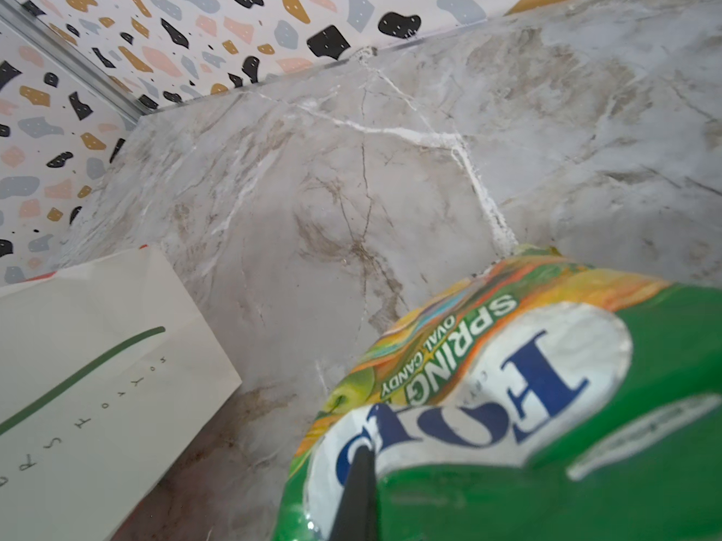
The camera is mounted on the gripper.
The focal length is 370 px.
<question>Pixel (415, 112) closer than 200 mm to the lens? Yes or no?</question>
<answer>no</answer>
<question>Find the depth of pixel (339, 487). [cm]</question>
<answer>9.4 cm</answer>
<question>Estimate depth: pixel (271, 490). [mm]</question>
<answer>221 mm</answer>
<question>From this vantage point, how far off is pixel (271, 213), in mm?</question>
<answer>344 mm</answer>
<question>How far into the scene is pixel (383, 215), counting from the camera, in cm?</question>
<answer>26.4 cm</answer>
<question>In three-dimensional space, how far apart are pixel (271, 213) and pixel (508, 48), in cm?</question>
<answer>23.6 cm</answer>
